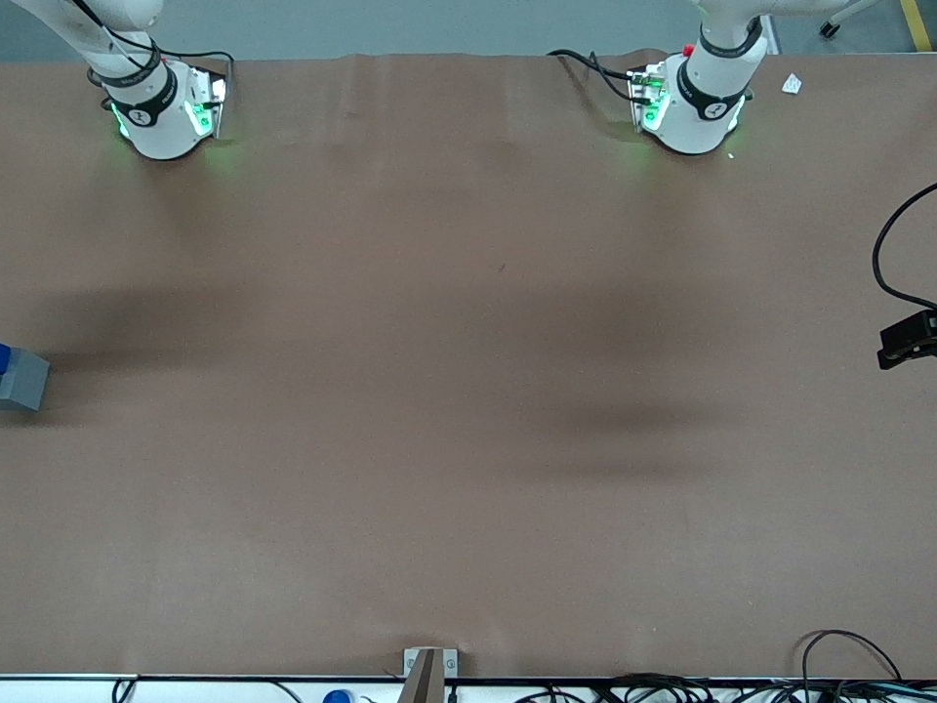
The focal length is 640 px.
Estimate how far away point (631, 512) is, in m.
1.035
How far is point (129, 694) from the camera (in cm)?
96.5
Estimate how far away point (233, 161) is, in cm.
129.1
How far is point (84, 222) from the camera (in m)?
1.245
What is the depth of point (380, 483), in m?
1.062
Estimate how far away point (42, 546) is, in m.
1.034
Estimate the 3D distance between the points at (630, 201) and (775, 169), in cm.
29.9
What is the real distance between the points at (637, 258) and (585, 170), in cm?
21.5
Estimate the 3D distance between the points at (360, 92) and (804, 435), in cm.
105.7
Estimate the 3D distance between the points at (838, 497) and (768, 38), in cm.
75.3
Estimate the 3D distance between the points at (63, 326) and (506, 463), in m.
0.831
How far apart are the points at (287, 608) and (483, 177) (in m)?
0.853
